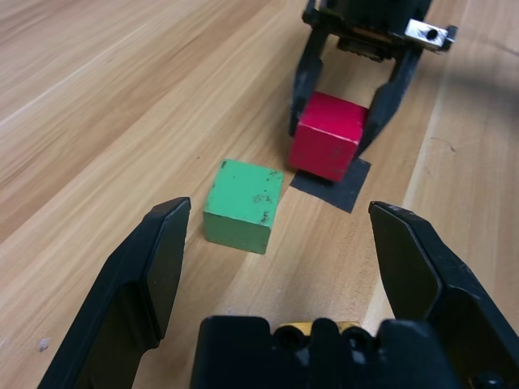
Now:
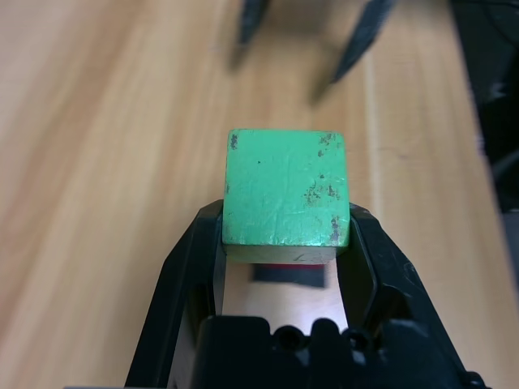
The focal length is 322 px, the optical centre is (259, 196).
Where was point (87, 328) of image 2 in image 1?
[158, 172]
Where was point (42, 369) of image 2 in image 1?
[119, 183]
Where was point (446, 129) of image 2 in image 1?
[502, 143]
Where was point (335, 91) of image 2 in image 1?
[408, 90]
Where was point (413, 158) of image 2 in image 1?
[462, 153]
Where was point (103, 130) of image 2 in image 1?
[216, 62]
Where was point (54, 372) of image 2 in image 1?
[126, 188]
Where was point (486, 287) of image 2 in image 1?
[499, 264]
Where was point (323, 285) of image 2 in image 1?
[349, 210]
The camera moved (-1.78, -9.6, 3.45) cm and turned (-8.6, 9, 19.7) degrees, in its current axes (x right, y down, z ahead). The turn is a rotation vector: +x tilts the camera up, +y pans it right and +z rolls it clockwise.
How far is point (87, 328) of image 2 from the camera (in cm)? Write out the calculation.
Same point in image 1: (158, 172)
Lens distortion: small
Without the rotation = (158, 172) rotated by (8.6, -9, -19.7) degrees = (87, 168)
Shift in y = 168 - 328 = -160 px
Pixels from centre = 168 - 196 = -28 px
Depth = (focal length · move down - pixels from centre · move ahead) / shift = (322 · (-9.6) - (-28) · 3.45) / (-160) = (-3091.2 - (-96.6)) / (-160) = -2994.6 / (-160) = 18.7 cm
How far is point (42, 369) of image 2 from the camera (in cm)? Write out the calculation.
Same point in image 1: (119, 183)
Lens distortion: small
Without the rotation = (119, 183) rotated by (8.6, -9, -19.7) degrees = (49, 194)
Shift in y = 194 - 369 = -175 px
Pixels from centre = 194 - 196 = -2 px
Depth = (focal length · move down - pixels from centre · move ahead) / shift = (322 · (-9.6) - (-2) · 3.45) / (-175) = (-3091.2 - (-6.9)) / (-175) = -3084.3 / (-175) = 17.6 cm
